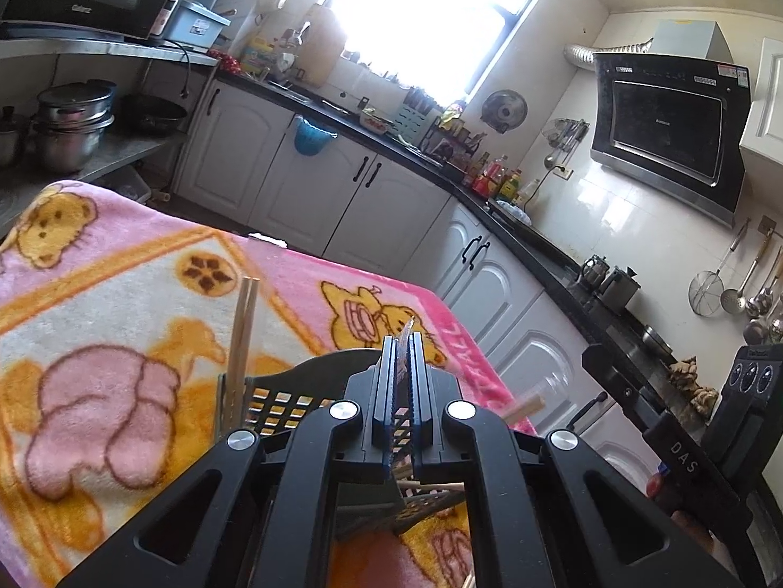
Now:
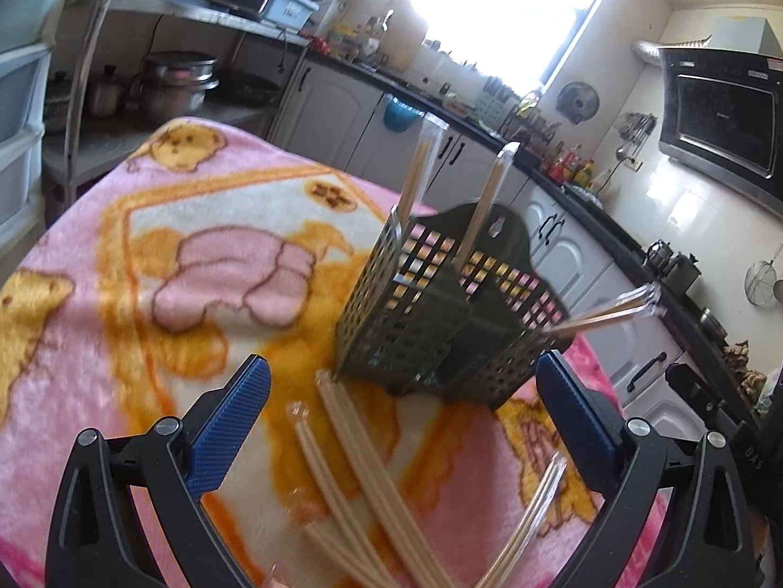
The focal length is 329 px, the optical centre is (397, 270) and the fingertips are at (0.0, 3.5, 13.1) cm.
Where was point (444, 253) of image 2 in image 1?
[303, 408]
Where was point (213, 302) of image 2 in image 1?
[76, 465]
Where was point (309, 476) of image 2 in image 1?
out of view
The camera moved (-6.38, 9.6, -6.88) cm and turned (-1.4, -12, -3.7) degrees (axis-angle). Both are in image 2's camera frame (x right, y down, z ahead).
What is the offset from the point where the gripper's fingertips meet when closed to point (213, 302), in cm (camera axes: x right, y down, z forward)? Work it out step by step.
Match in image 1: (76, 465)
Lens distortion: too large to triangulate
Depth by eye ~ 22.9 cm
Right of the camera ~ -14.5 cm
Down from the camera ~ 2.5 cm
From the fingertips = (right, down, depth) - fingertips = (-14.5, 2.5, 22.9) - (0.0, 3.5, 13.1) = (-14.5, -1.0, 9.8) cm
If I closed now, would that point be between the fingertips? no
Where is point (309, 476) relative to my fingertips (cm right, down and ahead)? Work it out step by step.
Match in image 1: out of view, so can't triangulate
Depth by eye ~ 17.1 cm
Right of the camera ~ -5.6 cm
Down from the camera ~ 12.9 cm
From the fingertips = (right, down, depth) - fingertips = (-5.6, 12.9, 17.1) - (0.0, 3.5, 13.1) = (-5.6, 9.4, 4.0) cm
If I closed now, would that point be between the fingertips? no
